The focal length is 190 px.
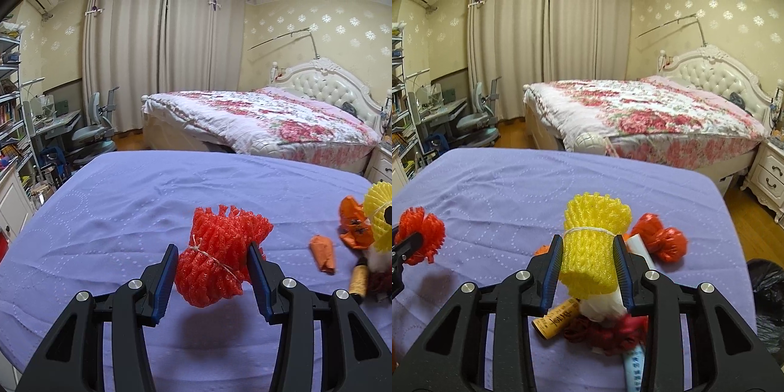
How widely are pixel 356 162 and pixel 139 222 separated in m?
1.546

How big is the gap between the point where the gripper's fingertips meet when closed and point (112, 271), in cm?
13.2

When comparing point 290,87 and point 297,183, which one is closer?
point 297,183

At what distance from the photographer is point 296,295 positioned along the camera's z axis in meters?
0.059

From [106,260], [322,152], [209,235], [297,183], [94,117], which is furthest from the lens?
[94,117]

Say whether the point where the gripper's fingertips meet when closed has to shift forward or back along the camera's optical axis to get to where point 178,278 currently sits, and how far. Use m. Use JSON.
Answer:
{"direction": "back", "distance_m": 0.023}

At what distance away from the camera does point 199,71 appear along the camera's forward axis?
2.379m

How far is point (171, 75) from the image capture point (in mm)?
2244

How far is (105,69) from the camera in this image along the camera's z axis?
181.5 centimetres

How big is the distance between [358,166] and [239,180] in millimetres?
1483

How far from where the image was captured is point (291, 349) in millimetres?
35

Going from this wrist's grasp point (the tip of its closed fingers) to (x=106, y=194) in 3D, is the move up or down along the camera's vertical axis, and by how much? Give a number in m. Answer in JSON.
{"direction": "up", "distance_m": 0.043}

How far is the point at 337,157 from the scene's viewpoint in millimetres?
795

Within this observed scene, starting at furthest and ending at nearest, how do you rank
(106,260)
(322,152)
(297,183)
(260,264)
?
(322,152), (297,183), (106,260), (260,264)

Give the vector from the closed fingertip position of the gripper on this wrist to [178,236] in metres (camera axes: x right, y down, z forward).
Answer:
(-0.033, 0.012, 0.100)

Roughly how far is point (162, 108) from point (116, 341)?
136.1cm

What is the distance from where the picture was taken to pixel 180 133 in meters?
1.039

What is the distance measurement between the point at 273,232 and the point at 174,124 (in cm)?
91.1

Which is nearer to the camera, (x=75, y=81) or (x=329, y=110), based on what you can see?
(x=329, y=110)

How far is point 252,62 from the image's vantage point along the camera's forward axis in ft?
8.451

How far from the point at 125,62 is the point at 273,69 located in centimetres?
220.0

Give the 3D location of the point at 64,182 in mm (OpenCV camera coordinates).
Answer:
(-1187, -136, 1362)

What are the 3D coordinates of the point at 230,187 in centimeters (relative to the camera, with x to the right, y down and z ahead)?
(5.9, -1.4, 31.5)

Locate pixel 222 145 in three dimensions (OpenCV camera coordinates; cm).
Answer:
(9.1, -18.1, 63.5)

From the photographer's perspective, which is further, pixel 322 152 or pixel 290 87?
pixel 290 87

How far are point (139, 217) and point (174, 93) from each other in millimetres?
1511

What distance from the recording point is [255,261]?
89 millimetres
